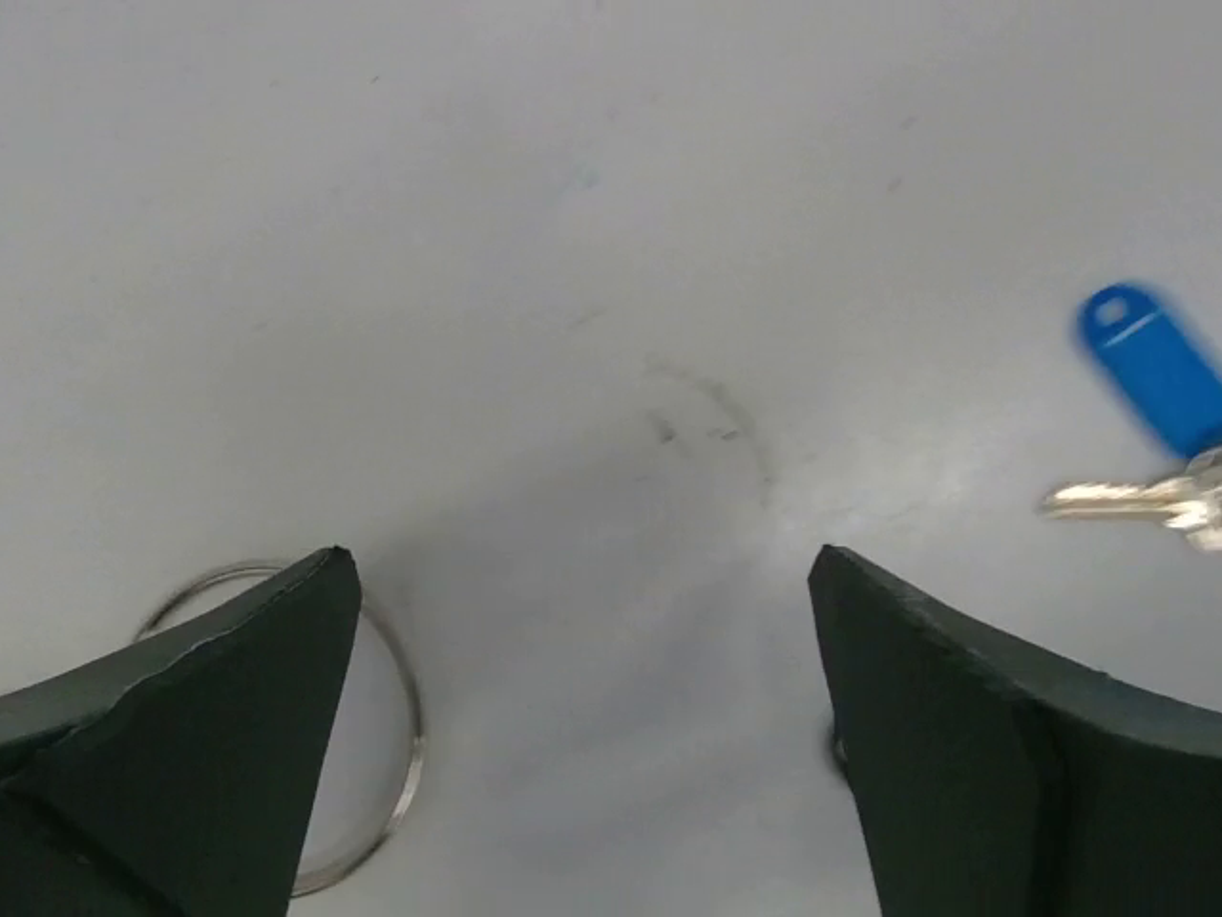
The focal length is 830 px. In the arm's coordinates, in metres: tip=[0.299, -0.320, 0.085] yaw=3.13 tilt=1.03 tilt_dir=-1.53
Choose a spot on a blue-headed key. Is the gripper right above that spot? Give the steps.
Blue-headed key: pixel (1180, 411)
Where the gripper would land: (613, 575)
Offset right in the image ~ 0.134 m
Offset up in the image ~ 0.037 m
Image right, in the arm's axes = (cos(yaw), sin(yaw)) = (cos(3.13), sin(3.13)) = (-1.000, 0.012)
Image up, in the arm's axes = (-sin(yaw), cos(yaw)) = (-0.012, -1.000)
Move = offset right * image right + offset up * image up = 0.134 * (-1.000, 0.012) + 0.037 * (-0.012, -1.000) = (-0.134, -0.035) m
New position = tip + move = (0.299, -0.320) + (-0.134, -0.035) = (0.165, -0.355) m
Length of the move = sqrt((-0.134)**2 + (-0.035)**2) = 0.138 m
Lined up (within 0.02 m)? 0.138 >= 0.02, so no
